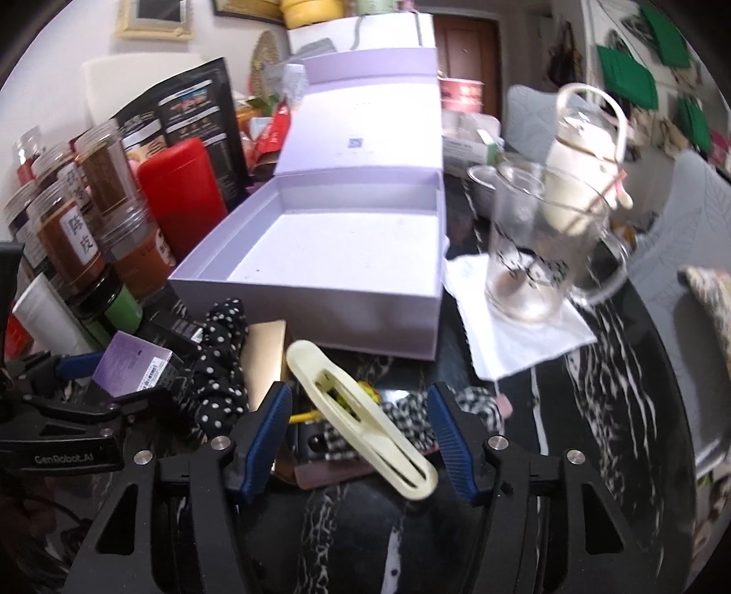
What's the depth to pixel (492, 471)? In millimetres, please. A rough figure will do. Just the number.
65
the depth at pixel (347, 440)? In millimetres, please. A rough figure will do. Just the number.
120
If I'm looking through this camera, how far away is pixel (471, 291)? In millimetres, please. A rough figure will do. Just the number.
227
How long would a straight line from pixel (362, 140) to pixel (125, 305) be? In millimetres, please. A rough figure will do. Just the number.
351
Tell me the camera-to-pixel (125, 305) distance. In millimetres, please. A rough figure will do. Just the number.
228
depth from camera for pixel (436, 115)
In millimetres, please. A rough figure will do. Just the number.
306
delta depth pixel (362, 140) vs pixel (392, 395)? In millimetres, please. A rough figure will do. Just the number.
145
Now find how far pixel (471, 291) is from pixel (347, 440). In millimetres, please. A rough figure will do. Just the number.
166
